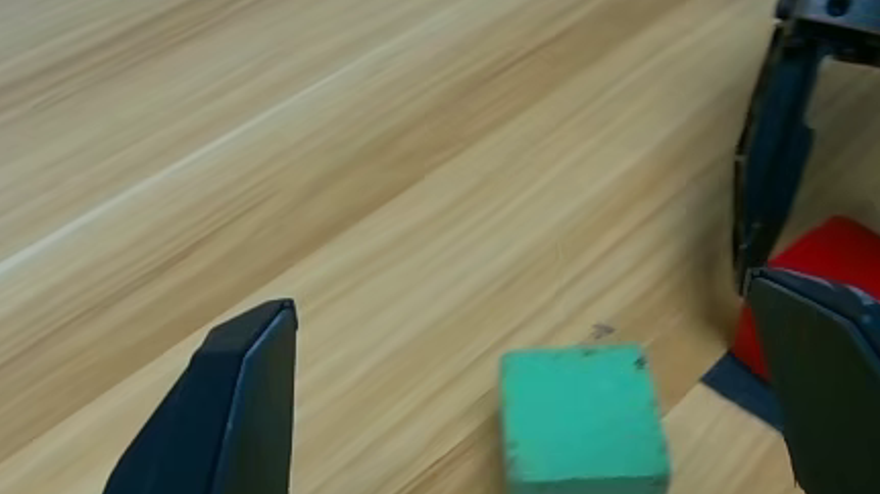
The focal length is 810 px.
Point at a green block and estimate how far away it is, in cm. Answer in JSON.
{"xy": [582, 441], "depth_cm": 20.5}
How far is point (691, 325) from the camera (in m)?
0.27
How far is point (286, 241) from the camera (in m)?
0.31
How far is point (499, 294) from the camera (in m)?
0.29
